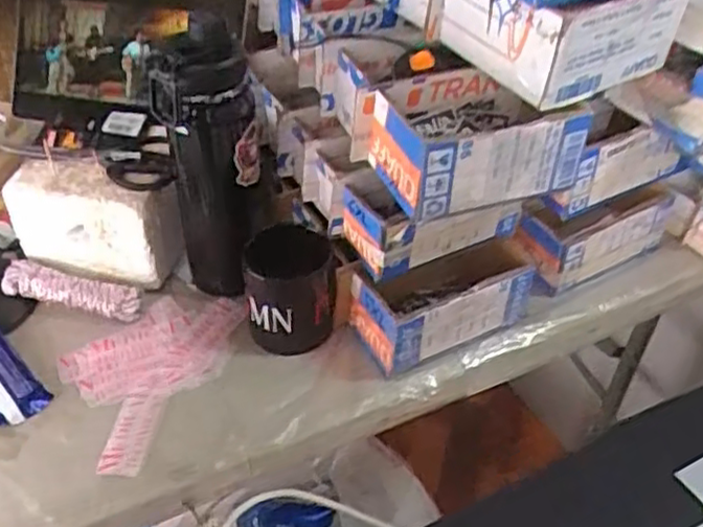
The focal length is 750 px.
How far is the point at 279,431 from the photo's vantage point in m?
0.64

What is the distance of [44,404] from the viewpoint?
2.162 ft

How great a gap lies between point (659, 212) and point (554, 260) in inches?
5.23

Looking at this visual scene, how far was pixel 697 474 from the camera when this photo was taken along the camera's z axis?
0.46m

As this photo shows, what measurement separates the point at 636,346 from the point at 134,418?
0.71 m

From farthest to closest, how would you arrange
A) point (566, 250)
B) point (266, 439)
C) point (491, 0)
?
1. point (566, 250)
2. point (266, 439)
3. point (491, 0)

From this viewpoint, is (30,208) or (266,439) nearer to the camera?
(266,439)

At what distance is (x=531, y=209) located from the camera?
740mm

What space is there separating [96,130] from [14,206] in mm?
111

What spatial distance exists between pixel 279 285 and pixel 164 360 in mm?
137

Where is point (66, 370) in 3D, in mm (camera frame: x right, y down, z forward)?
(-268, 101, 702)

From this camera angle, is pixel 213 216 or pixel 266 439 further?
pixel 213 216

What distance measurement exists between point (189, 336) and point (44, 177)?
0.21 meters

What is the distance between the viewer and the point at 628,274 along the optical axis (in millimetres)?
797

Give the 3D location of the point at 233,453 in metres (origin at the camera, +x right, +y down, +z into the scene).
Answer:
(-0.096, 0.155, 0.609)

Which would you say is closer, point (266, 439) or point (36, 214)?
point (266, 439)

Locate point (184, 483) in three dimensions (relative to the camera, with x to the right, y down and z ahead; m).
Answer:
(-0.135, 0.179, 0.605)

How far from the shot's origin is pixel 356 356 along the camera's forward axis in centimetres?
70.3

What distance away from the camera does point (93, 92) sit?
0.81 meters

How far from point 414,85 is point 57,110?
1.458 feet

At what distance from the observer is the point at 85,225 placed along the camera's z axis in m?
0.73

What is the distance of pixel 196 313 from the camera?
737 millimetres

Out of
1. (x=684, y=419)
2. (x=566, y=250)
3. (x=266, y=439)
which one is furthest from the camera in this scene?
(x=566, y=250)
